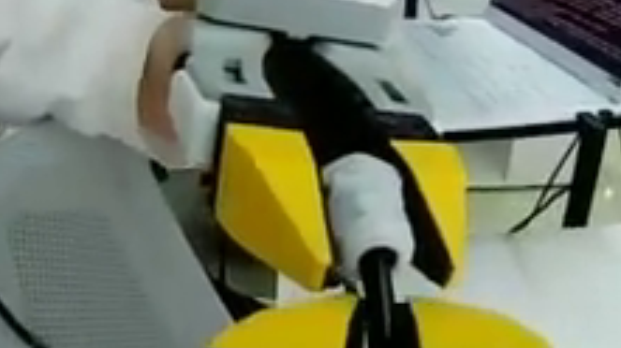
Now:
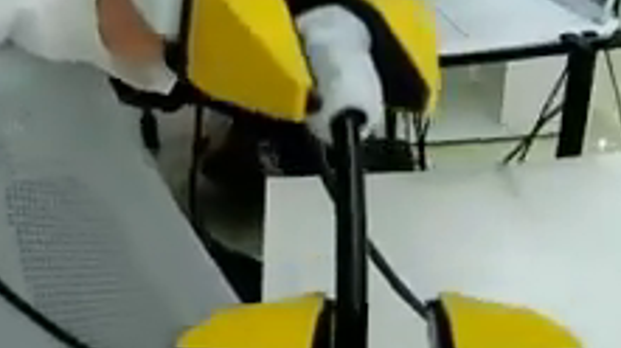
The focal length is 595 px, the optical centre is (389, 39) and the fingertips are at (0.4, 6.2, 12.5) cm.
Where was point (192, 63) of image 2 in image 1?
[220, 207]
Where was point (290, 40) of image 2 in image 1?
[315, 209]
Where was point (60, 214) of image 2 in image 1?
[84, 267]
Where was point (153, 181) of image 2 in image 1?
[171, 230]
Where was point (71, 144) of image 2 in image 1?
[96, 193]
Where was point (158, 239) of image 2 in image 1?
[176, 291]
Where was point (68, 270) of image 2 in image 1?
[94, 323]
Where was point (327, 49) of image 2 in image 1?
[354, 194]
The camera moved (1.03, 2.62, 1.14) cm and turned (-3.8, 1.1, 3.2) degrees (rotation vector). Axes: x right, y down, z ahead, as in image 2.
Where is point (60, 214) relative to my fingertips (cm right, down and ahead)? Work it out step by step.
Same point in image 1: (84, 267)
Lens distortion: too large to triangulate
Estimated depth ≈ 24.7 cm
Right of the camera ≈ -15.9 cm
Down from the camera ≈ 8.5 cm
Offset = (right, down, depth) - fingertips = (-15.9, 8.5, 24.7) - (0.4, 6.2, 12.5) = (-16.3, 2.3, 12.2) cm
If I closed now, would that point be between the fingertips? no
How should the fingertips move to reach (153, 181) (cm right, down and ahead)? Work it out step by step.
Same point in image 1: (171, 230)
Lens distortion: too large to triangulate
Estimated depth ≈ 33.1 cm
Right of the camera ≈ -14.2 cm
Down from the camera ≈ 8.5 cm
Offset = (right, down, depth) - fingertips = (-14.2, 8.5, 33.1) - (0.4, 6.2, 12.5) = (-14.6, 2.3, 20.6) cm
If I closed now, would that point be between the fingertips? no
